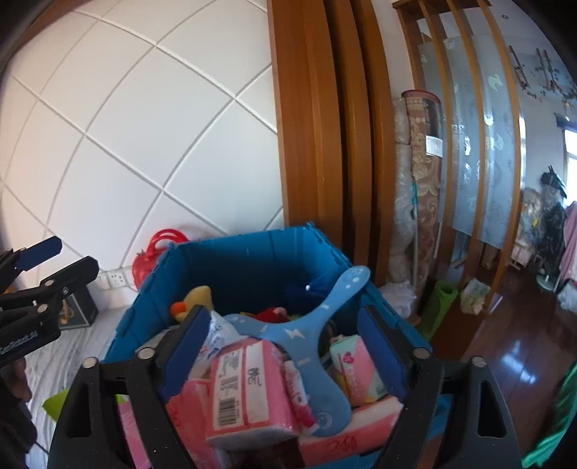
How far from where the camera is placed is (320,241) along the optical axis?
19.66 inches

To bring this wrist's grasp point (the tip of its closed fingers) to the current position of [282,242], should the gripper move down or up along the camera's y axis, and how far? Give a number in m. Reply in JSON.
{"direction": "up", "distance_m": 0.045}

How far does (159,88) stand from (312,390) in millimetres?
903

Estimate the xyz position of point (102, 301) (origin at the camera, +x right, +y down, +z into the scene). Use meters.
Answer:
(-0.785, 0.240, 0.697)

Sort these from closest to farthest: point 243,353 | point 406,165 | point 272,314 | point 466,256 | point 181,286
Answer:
point 243,353
point 272,314
point 181,286
point 406,165
point 466,256

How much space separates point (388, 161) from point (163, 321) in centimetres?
91.3

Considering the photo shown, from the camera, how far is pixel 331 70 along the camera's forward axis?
57.5cm

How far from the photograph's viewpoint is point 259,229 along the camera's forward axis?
86.6 centimetres

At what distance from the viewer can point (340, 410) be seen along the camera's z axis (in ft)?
0.53

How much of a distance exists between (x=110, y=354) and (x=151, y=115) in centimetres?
73.5

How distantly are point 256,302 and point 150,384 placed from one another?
604 millimetres

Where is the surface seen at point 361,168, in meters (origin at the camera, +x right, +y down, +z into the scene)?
(0.283, -0.284, 0.749)

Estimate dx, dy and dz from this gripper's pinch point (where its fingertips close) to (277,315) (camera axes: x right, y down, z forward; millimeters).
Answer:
(-14, 92, 270)

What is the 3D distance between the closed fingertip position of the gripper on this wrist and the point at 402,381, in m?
0.08

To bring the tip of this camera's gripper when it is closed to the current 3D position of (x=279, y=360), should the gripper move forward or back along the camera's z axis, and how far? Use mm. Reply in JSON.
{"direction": "forward", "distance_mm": 89}

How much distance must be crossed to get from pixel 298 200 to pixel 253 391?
664 mm

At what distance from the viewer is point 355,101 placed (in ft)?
2.11

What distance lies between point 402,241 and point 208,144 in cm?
91.1

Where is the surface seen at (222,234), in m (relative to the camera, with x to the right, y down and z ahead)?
(-0.235, -0.042, 0.819)

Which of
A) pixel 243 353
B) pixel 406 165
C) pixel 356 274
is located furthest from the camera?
pixel 406 165

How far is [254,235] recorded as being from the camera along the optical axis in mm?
593

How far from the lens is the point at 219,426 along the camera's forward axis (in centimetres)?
14.4

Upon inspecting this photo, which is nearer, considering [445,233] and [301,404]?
[301,404]

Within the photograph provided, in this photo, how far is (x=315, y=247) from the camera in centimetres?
53.6

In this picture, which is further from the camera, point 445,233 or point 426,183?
point 445,233

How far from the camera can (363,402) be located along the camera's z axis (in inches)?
7.00

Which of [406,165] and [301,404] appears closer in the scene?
[301,404]
